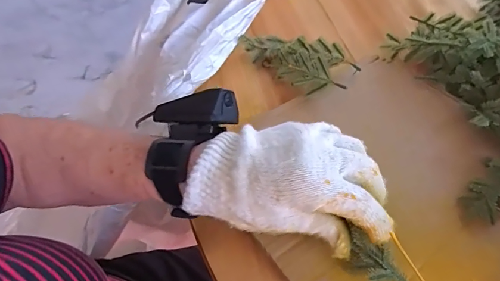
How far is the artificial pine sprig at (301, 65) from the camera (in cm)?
40.4
